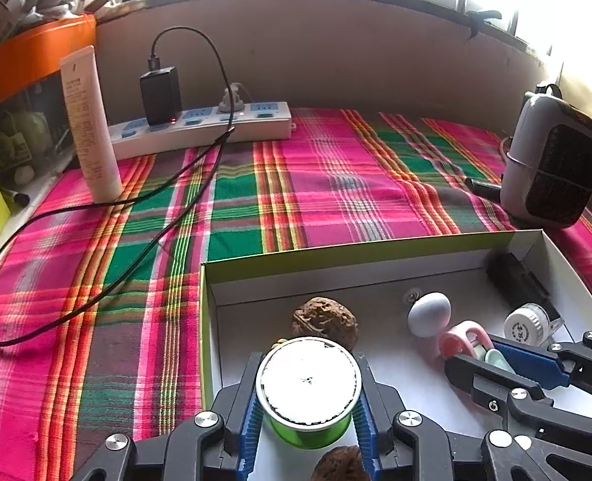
Could you estimate how far the spot at x=474, y=332 is from the camera, in mm? Digits only.
Answer: 131
does the spot at x=236, y=478 sit closer to the lens than the spot at x=488, y=82 does
Return a boolean.
Answer: true
What is the depth value of the spot at x=218, y=122, in mm? Digits only.
Answer: 317
need distance the spot at x=488, y=82 to the spot at x=236, y=478
In mm, please. Digits only.
Answer: 695
What depth does the camera see the spot at x=301, y=234 at, in mm? Digits only.
Answer: 210
I want to know how far the spot at x=124, y=332 is from the camera. In mm, please. Digits only.
Answer: 149
Roughly how far is the spot at x=301, y=234 from the spot at x=560, y=231 in the actual scene, in mm? Digits only.
Answer: 294
Based on this photo, what's the distance between the spot at x=474, y=332 and the spot at x=218, y=122, in mm? Digits only.
Answer: 313
